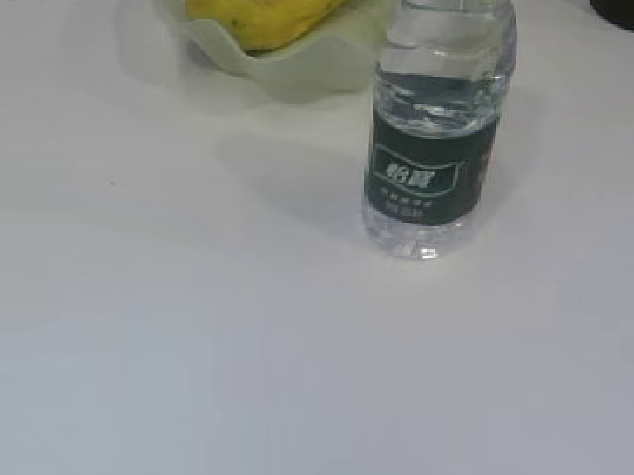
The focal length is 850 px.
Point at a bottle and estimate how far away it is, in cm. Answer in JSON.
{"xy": [446, 60], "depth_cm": 36.6}
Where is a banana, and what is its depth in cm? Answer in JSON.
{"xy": [269, 16], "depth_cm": 55.3}
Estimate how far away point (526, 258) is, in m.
0.448
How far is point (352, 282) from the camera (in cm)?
44.7
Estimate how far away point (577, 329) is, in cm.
41.7
